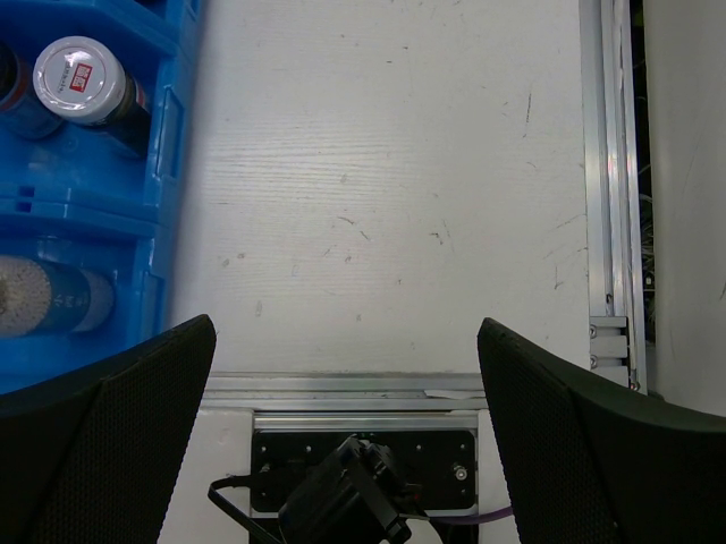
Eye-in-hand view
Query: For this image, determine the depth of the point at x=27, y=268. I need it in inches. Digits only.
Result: 11.6
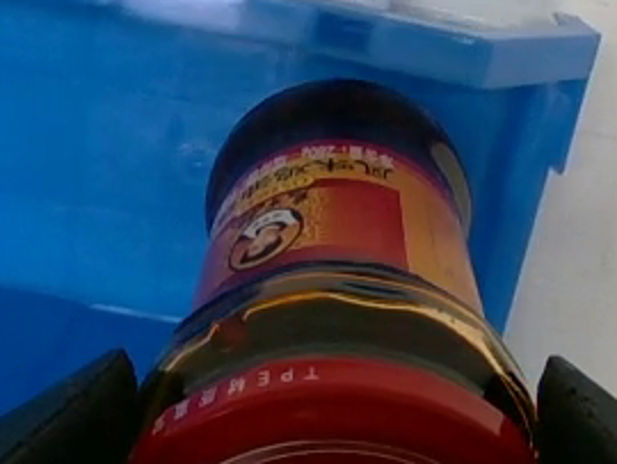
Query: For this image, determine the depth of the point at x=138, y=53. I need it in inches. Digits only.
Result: 12.2
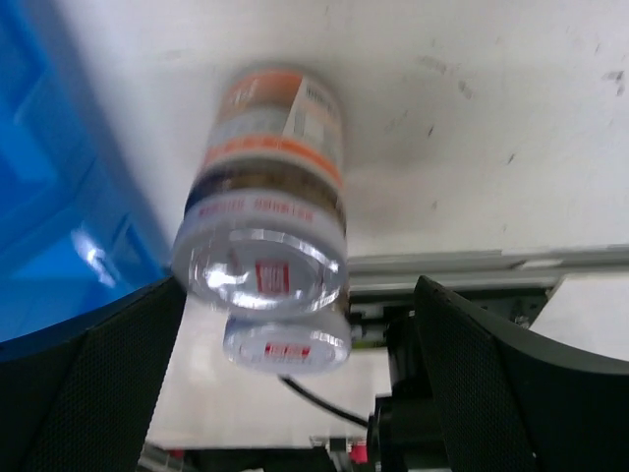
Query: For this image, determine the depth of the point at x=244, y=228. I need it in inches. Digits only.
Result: 4.6
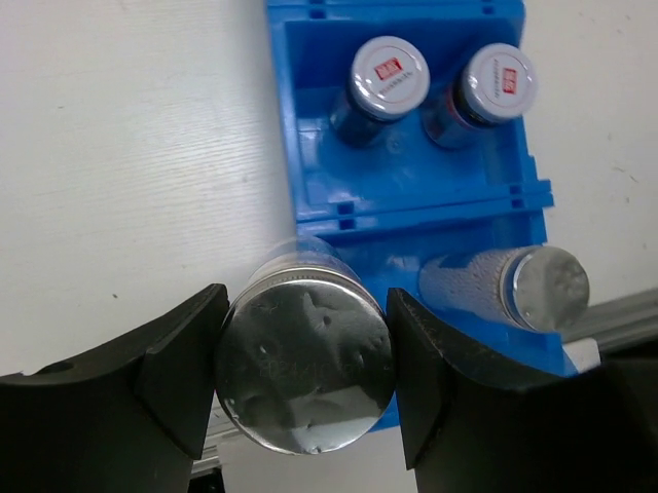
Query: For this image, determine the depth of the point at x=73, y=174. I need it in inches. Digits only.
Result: 13.9
